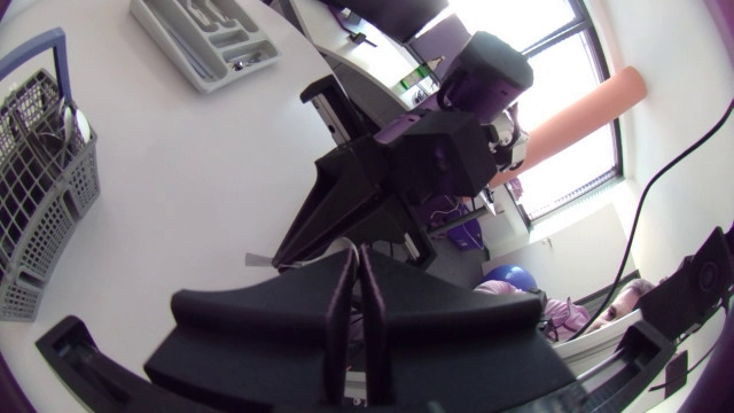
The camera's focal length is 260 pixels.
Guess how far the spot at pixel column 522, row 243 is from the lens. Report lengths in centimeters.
309.0 centimeters.
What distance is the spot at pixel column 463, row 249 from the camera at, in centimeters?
278.5 centimeters.
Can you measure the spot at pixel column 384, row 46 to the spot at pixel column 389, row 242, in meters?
1.709 meters.
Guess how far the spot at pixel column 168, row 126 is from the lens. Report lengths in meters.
0.324 meters.
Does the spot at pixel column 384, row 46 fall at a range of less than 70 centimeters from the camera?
No.
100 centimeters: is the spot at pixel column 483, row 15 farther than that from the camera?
Yes.
